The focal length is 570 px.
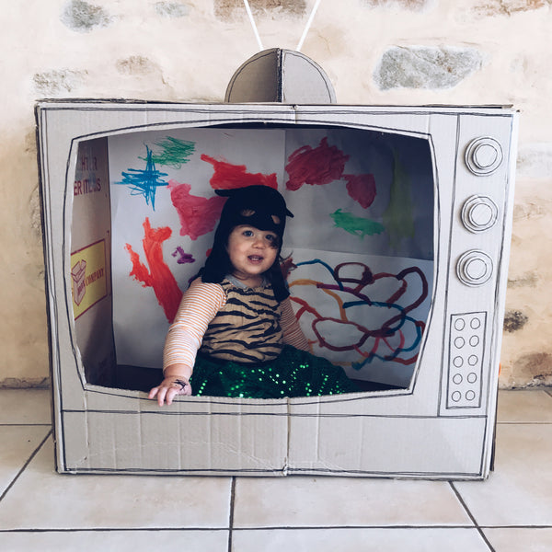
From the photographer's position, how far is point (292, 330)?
116 centimetres

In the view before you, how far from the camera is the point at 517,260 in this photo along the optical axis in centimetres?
122

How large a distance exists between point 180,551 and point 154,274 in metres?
0.56

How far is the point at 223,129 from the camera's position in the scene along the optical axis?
3.56ft

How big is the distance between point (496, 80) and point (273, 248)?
0.58m

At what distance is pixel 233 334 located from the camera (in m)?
1.06

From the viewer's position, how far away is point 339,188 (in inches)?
44.4

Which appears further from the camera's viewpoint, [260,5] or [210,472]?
[260,5]

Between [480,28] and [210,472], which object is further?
[480,28]

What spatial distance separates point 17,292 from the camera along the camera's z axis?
3.97 ft

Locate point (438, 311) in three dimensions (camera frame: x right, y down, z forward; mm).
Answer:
(230, 50, 812)

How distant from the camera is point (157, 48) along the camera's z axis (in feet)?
3.73

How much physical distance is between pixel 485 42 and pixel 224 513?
1.00m

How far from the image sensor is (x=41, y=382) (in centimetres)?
125

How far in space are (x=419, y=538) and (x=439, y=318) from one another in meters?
0.29

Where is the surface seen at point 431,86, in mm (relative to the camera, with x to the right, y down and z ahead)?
(316, -388, 1171)

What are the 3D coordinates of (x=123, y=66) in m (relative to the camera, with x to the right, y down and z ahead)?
(-0.30, -0.42, 1.14)

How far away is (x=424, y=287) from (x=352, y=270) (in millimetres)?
146

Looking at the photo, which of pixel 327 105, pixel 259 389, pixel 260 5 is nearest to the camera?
pixel 327 105

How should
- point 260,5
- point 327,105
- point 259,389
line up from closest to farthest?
point 327,105, point 259,389, point 260,5

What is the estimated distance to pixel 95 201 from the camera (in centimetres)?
102

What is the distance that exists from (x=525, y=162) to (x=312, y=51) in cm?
49

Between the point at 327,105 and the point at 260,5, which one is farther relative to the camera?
the point at 260,5
